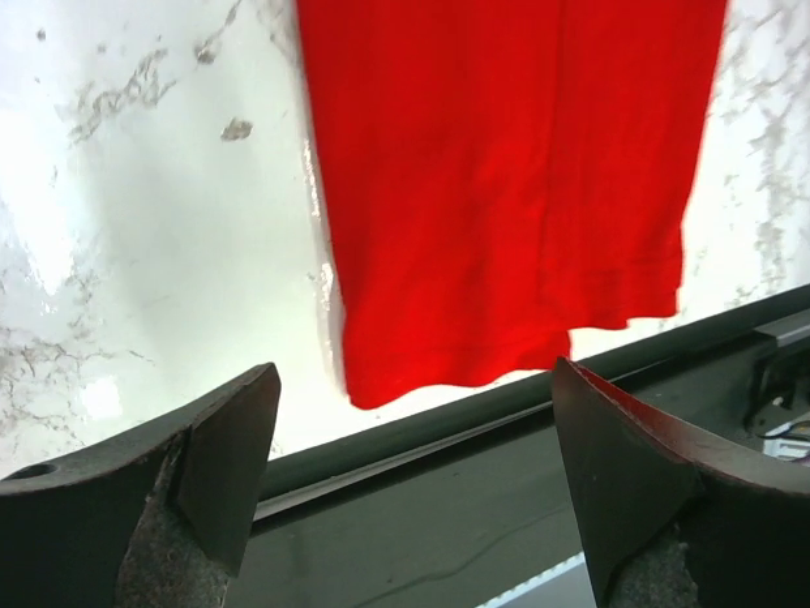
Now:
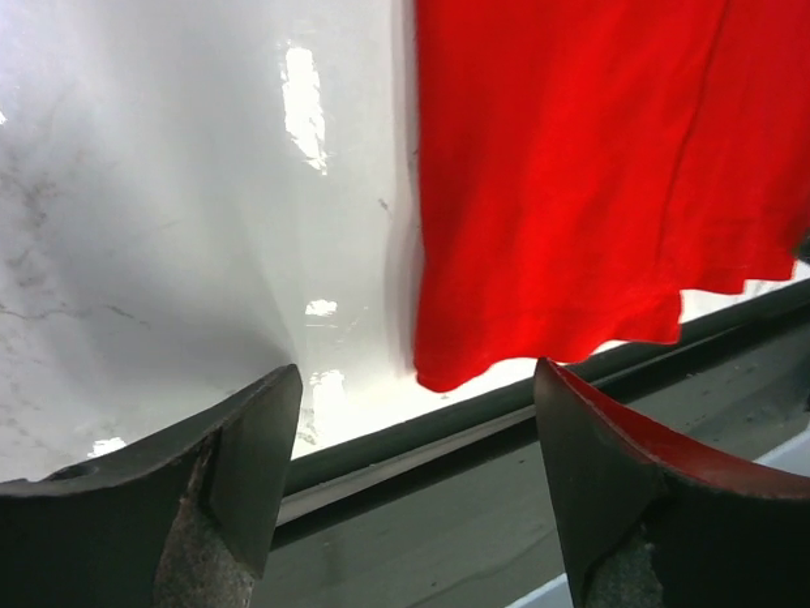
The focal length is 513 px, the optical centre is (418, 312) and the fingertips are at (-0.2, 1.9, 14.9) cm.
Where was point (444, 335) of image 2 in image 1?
[366, 367]
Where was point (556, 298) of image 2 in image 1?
[456, 337]
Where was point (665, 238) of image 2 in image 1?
[543, 288]
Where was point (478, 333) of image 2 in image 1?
[392, 365]
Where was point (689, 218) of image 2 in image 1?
[561, 272]
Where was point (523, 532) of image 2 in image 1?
[469, 538]
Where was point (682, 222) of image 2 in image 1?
[556, 275]
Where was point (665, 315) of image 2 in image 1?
[557, 348]
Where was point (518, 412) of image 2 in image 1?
[460, 435]
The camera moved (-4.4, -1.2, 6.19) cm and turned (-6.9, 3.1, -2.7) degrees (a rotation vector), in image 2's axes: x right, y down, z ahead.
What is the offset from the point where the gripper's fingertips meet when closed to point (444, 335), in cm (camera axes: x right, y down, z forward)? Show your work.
Same point in image 1: (366, 367)
Lens distortion: small
Corrected for the turn = (366, 367) rotated by (6.9, -3.1, 2.7) degrees = (337, 302)
Disparity in x = 337 - 444 = -107 px
Pixels from centre = 337 - 418 = -81 px
Depth = (focal length * move right - pixels from centre * move ahead) / disparity = (513 * (-4.4) - (-81) * 6.19) / (-107) = (-2257.2 - (-501.39)) / (-107) = -1755.81 / (-107) = 16.4 cm
Right of the camera = (x - centre x) * depth / focal length = (444 - 418) * 16.4 / 513 = 0.8 cm
Down from the camera = (y - centre y) * depth / focal length = (335 - 312) * 16.4 / 513 = 0.7 cm
From the fingertips = (right, down, depth) - fingertips = (0.8, 0.7, 16.4) - (-0.2, 1.9, 14.9) = (1.0, -1.2, 1.5) cm
Would the fingertips close on that exact spot? no
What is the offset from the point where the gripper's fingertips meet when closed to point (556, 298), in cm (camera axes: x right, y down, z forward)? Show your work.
Same point in image 1: (456, 337)
Lens distortion: small
Corrected for the turn = (456, 337) rotated by (6.9, -3.1, 2.7) degrees = (428, 276)
Disparity in x = 428 - 556 = -128 px
Pixels from centre = 428 - 418 = 10 px
Depth = (focal length * move right - pixels from centre * move ahead) / disparity = (513 * (-4.4) - 10 * 6.19) / (-128) = (-2257.2 - 61.9) / (-128) = -2319.1 / (-128) = 18.1 cm
Right of the camera = (x - centre x) * depth / focal length = (556 - 418) * 18.1 / 513 = 4.9 cm
Down from the camera = (y - centre y) * depth / focal length = (298 - 312) * 18.1 / 513 = -0.5 cm
From the fingertips = (right, down, depth) - fingertips = (4.9, -0.5, 18.1) - (-0.2, 1.9, 14.9) = (5.1, -2.4, 3.2) cm
Would the fingertips close on that exact spot? no
